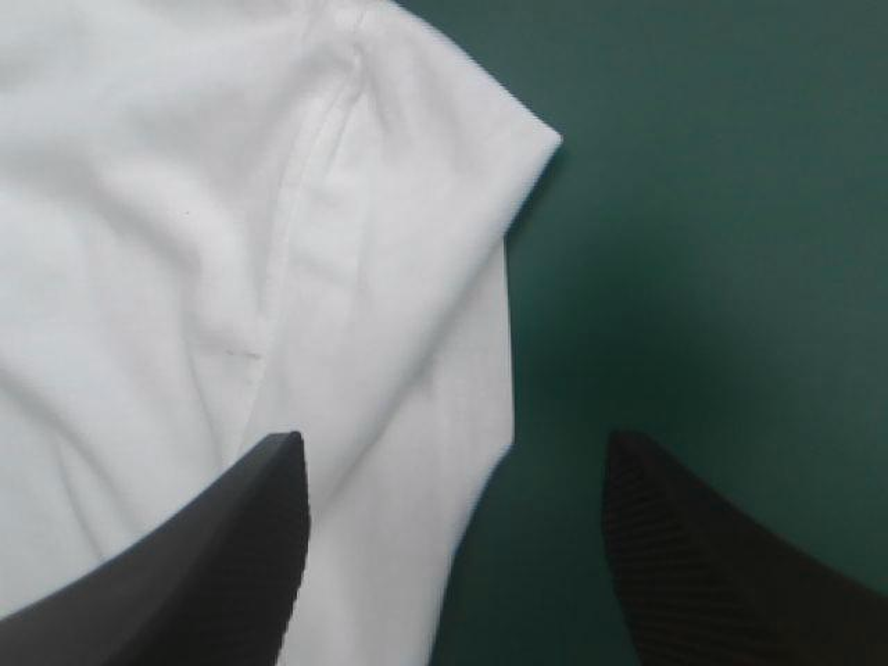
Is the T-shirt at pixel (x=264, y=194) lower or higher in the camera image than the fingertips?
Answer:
Higher.
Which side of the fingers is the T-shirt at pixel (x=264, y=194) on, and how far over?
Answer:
Left by 59 millimetres.
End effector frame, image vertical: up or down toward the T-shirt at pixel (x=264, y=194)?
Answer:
Up.
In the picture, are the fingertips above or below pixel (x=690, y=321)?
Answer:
Below.
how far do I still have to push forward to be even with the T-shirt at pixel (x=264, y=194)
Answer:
114 millimetres.
